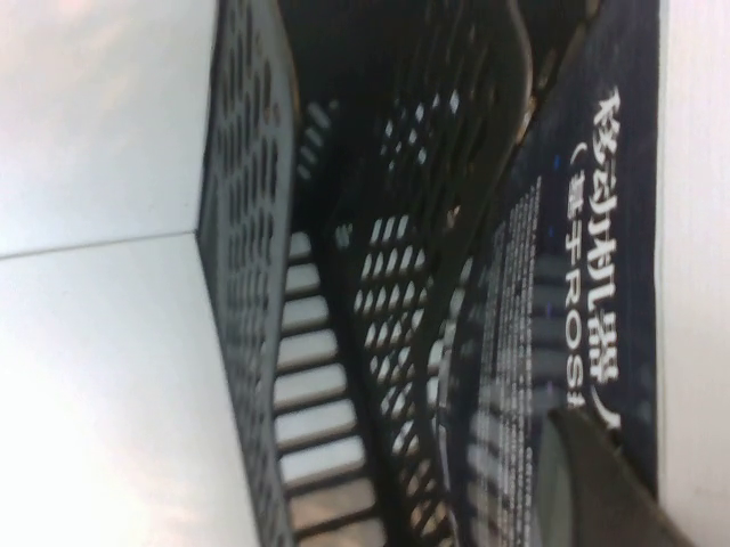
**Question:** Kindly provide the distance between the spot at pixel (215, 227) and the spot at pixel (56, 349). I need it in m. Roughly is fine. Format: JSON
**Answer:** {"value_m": 0.15}

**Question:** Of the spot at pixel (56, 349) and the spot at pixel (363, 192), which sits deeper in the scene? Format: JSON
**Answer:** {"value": "spot at pixel (56, 349)"}

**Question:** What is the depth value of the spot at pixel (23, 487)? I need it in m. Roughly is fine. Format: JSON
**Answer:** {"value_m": 0.42}

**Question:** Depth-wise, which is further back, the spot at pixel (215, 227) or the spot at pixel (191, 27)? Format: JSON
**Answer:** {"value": "spot at pixel (215, 227)"}

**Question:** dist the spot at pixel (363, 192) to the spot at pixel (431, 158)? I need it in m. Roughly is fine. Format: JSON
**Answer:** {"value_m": 0.08}

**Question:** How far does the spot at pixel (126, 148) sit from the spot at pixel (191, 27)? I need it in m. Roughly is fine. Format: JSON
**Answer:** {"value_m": 0.10}

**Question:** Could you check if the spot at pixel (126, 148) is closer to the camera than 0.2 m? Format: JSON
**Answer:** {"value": false}

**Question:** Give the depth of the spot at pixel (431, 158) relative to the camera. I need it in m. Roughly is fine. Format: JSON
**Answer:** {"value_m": 0.30}

